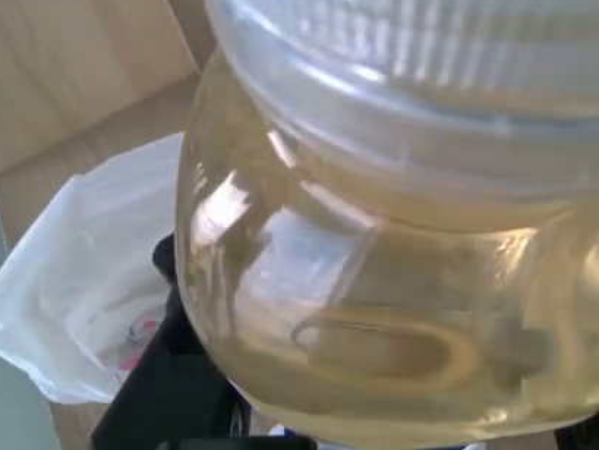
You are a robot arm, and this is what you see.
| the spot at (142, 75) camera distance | 72 cm |
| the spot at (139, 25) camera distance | 68 cm |
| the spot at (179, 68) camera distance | 74 cm |
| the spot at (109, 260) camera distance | 44 cm |
